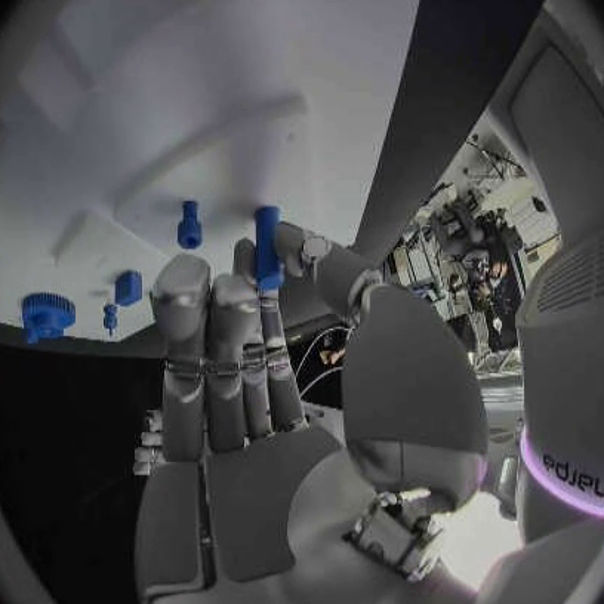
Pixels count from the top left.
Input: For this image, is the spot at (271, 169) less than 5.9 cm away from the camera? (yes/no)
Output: no
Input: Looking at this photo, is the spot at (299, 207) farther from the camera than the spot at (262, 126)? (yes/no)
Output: yes
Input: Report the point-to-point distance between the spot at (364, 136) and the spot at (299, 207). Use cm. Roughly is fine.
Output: 6 cm
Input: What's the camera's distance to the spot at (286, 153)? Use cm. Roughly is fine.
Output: 10 cm
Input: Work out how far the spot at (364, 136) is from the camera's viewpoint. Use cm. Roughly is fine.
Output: 10 cm
